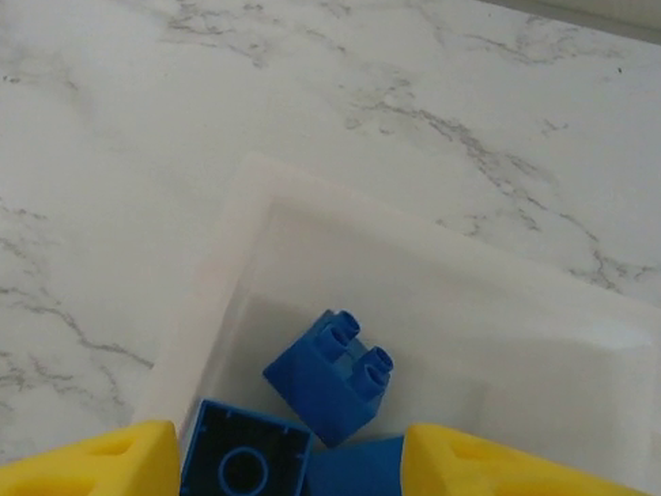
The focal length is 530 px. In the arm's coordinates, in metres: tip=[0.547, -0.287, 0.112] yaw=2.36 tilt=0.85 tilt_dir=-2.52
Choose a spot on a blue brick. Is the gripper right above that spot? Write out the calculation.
Blue brick: pixel (352, 480)
Going straight down, the gripper lands at: (256, 452)
Gap right in the image ≈ 0.028 m
Gap up in the image ≈ -0.007 m
Image right, in the arm's axes = (cos(yaw), sin(yaw)) = (cos(2.36), sin(2.36)) = (-0.710, 0.704)
Image up, in the arm's axes = (-sin(yaw), cos(yaw)) = (-0.704, -0.710)
Move = gap right × image right + gap up × image up = 0.028 × (-0.710, 0.704) + (-0.007) × (-0.704, -0.710) = (-0.015, 0.025) m
Goal = tip + move = (0.547, -0.287) + (-0.015, 0.025) = (0.532, -0.262) m
Distance to move = √((-0.015)² + 0.025²) = 0.029 m
Lined up (within 0.02 m)? 0.029 ≥ 0.02, so no
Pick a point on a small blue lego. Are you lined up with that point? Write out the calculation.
Small blue lego: pixel (332, 378)
Going straight down, the gripper lands at: (256, 452)
Gap right in the image ≈ 0.026 m
Gap up in the image ≈ 0.023 m
Image right, in the arm's axes = (cos(yaw), sin(yaw)) = (cos(2.36), sin(2.36)) = (-0.710, 0.704)
Image up, in the arm's axes = (-sin(yaw), cos(yaw)) = (-0.704, -0.710)
Move = gap right × image right + gap up × image up = 0.026 × (-0.710, 0.704) + 0.023 × (-0.704, -0.710) = (-0.035, 0.002) m
Goal = tip + move = (0.547, -0.287) + (-0.035, 0.002) = (0.512, -0.285) m
Distance to move = √((-0.035)² + 0.002²) = 0.035 m
Lined up (within 0.02 m)? 0.035 ≥ 0.02, so no
